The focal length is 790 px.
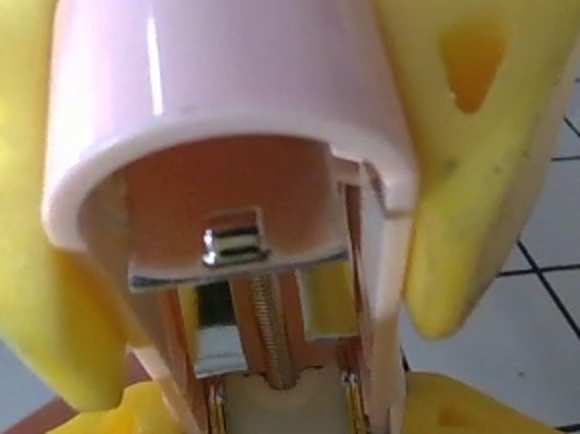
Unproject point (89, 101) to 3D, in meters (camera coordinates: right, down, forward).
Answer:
(-0.011, -0.006, 0.043)

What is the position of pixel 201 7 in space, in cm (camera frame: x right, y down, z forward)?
(-0.5, -1.2, 4.3)

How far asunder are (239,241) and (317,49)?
14 millimetres

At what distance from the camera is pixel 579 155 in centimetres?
55.4

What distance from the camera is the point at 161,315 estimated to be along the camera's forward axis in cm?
6.2

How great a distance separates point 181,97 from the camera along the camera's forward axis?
1.61 inches

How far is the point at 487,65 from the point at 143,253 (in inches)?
1.04

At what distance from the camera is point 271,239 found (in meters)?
0.05

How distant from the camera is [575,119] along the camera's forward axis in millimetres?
591

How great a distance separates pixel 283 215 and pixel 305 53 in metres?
0.01

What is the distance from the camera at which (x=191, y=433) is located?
8.6cm

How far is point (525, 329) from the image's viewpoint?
42.3 cm

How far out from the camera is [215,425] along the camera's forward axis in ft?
0.31

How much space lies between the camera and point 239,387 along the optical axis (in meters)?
0.09

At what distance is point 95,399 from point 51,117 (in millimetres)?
21

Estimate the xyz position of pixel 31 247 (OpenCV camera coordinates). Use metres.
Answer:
(-0.016, 0.002, 0.048)

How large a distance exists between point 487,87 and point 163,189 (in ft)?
0.07
